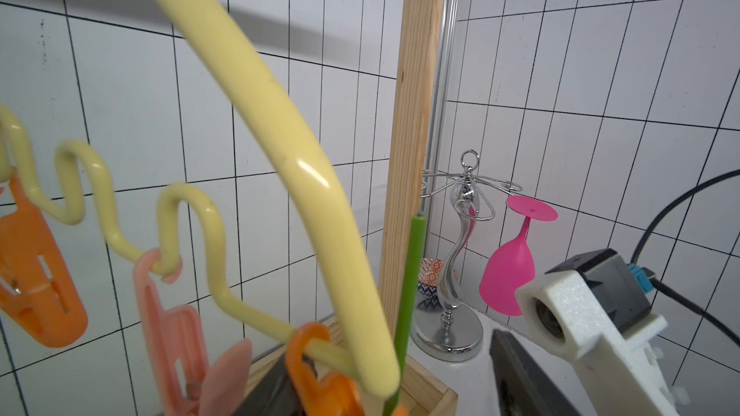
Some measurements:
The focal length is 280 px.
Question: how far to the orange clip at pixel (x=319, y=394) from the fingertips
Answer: 3.5 centimetres

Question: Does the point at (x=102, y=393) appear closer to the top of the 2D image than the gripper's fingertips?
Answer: no

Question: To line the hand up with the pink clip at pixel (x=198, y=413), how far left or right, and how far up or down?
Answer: 6.8 centimetres to the left, 2.3 centimetres down

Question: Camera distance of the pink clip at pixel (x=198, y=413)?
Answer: 9.8 centimetres

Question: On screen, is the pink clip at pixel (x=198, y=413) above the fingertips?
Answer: no

